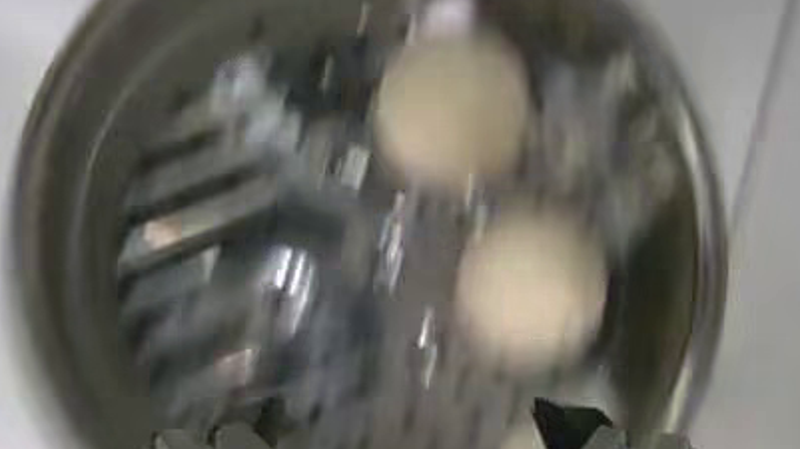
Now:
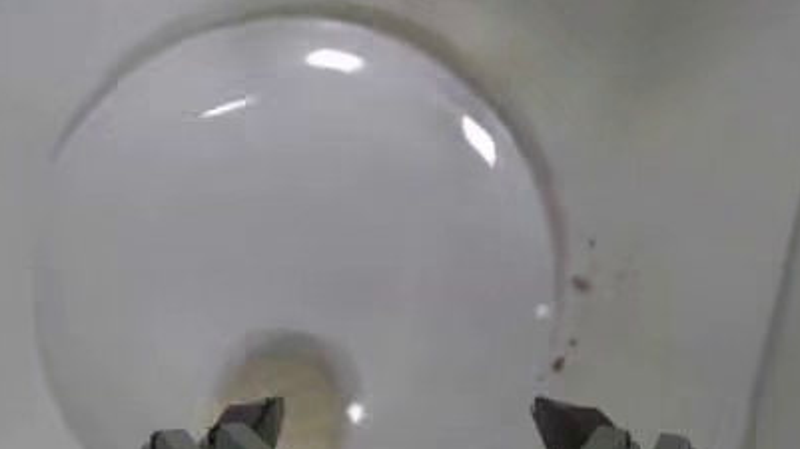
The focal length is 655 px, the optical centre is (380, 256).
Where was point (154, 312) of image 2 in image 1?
out of view
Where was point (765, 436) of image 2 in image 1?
out of view
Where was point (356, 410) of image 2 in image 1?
out of view
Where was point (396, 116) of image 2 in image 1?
out of view
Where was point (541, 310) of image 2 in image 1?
out of view
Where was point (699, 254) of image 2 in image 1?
out of view
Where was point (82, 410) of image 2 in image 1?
out of view
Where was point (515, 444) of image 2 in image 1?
out of view
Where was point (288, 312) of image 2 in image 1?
out of view
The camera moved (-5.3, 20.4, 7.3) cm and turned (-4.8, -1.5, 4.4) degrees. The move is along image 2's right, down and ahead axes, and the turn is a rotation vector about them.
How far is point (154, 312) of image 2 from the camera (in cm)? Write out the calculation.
Match in image 1: out of view, so can't triangulate
Estimated depth ≈ 38.1 cm
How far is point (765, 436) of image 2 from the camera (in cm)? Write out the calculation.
Match in image 1: out of view, so can't triangulate
Estimated depth ≈ 45.2 cm
